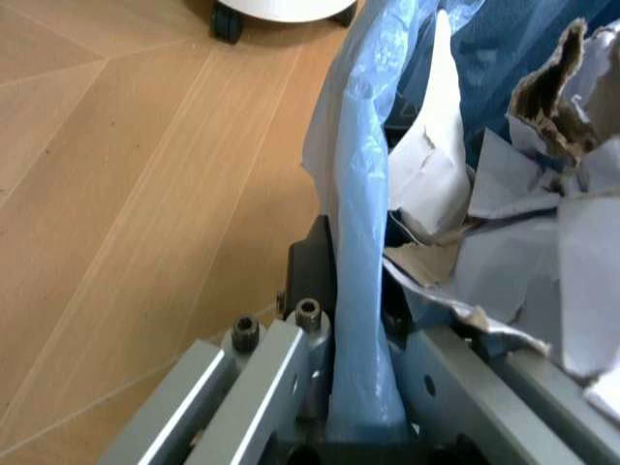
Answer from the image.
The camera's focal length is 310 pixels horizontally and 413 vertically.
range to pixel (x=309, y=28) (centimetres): 62
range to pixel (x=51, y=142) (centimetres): 46
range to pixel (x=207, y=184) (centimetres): 48
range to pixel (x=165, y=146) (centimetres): 49
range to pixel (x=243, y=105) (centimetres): 54
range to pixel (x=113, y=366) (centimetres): 38
